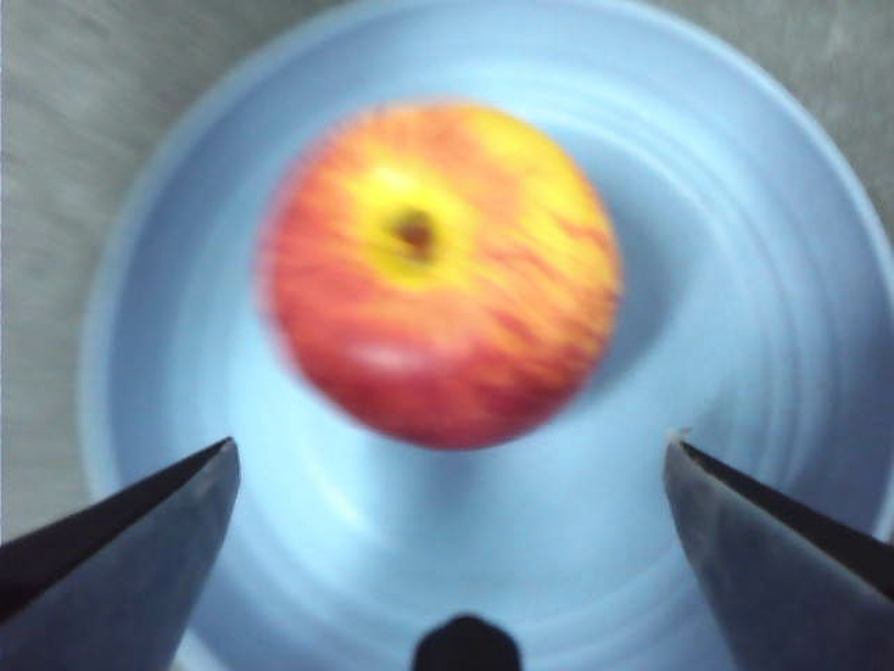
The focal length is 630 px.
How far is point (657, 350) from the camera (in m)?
0.17
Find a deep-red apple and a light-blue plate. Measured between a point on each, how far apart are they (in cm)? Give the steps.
Deep-red apple: at (440, 273), depth ≈ 10.6 cm
Light-blue plate: at (741, 210), depth ≈ 17.1 cm
Gap in the image plane ≈ 8.3 cm
Depth gap = 17.1 - 10.6 = 6.5 cm
Straight-line distance = √(gap in the image plane² + depth gap²) = √(8.3² + 6.5²) = 10.5 cm
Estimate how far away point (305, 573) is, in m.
0.17
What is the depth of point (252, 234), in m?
0.19
